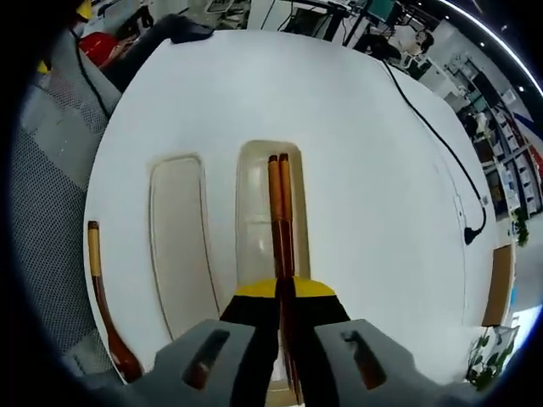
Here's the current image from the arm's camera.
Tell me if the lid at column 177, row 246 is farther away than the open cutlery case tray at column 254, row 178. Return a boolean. False
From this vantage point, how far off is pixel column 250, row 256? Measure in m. Somewhere near 0.131 m.
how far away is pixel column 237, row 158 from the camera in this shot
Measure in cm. The camera is 16.1 cm from pixel column 237, row 158.
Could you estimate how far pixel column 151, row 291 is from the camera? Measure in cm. About 10.6 cm from the camera.
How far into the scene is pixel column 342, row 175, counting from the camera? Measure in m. Roughly 0.180 m from the viewpoint.
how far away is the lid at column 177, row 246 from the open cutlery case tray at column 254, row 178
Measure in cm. Around 8.8 cm, point to point.
